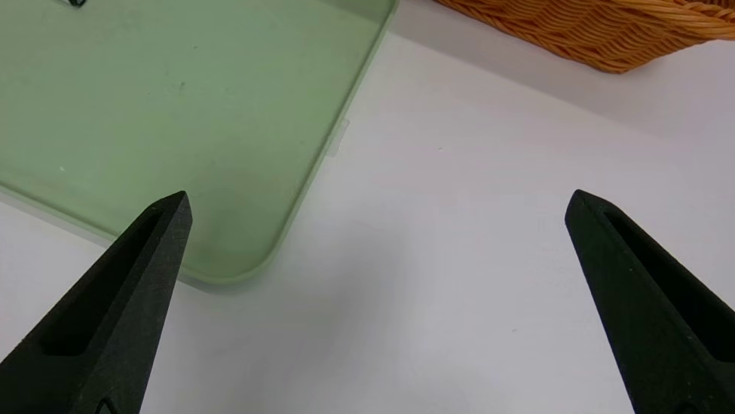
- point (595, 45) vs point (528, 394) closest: point (528, 394)
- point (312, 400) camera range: 0.26 m
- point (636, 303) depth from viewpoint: 0.09 m
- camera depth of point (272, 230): 0.29 m
